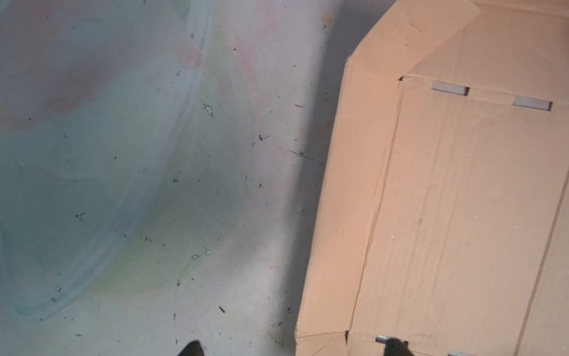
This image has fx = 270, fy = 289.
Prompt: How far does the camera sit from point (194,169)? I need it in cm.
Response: Estimated at 17.7cm.

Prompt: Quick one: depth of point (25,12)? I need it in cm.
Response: 18.6cm from the camera.

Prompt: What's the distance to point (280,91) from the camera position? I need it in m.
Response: Roughly 0.168m from the viewpoint.

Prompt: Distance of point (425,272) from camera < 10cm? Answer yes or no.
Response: No

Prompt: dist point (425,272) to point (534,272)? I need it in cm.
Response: Approximately 6.2cm.

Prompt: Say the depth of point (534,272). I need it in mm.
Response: Around 153mm.

